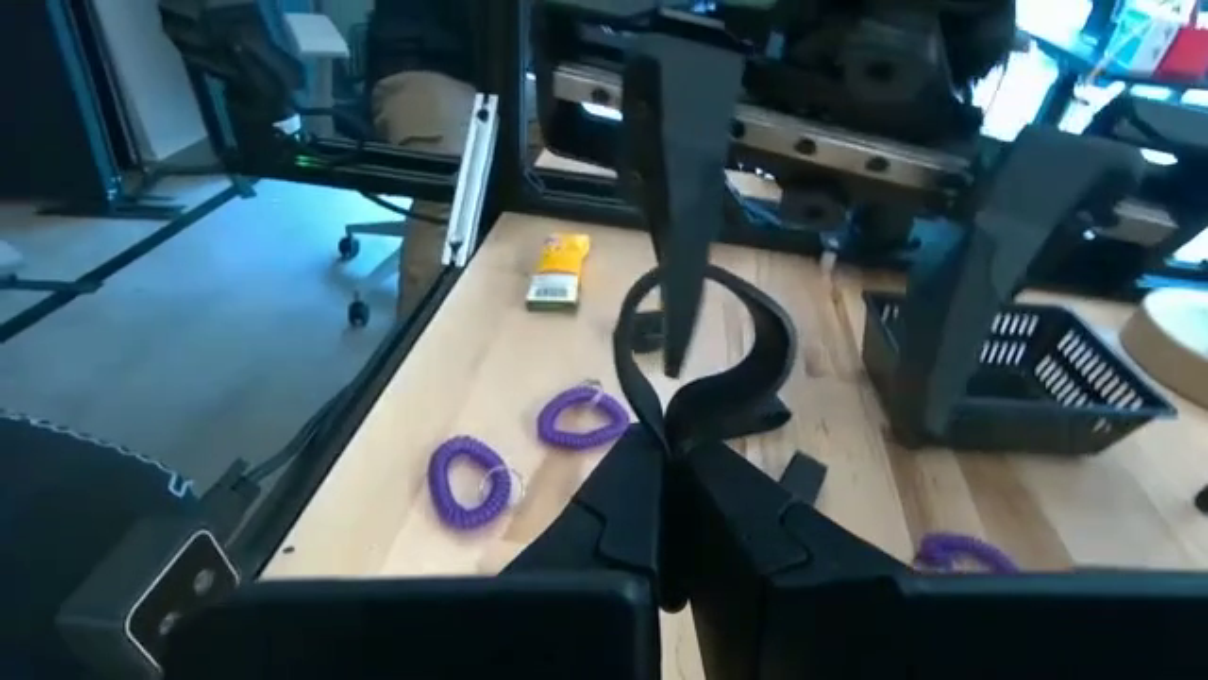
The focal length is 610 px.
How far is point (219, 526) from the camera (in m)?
0.255
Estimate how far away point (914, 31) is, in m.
0.154
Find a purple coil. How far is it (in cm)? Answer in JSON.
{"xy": [463, 518], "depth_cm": 30.5}
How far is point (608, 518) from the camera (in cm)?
7.0
